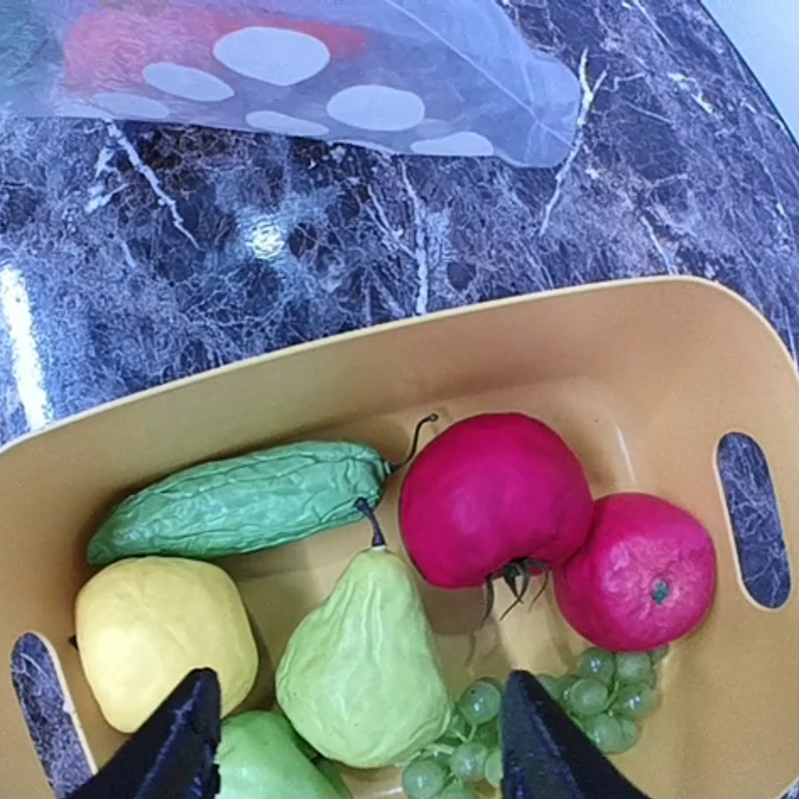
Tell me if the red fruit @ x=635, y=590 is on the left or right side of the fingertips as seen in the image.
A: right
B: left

A

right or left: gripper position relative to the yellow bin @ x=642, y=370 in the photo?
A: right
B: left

B

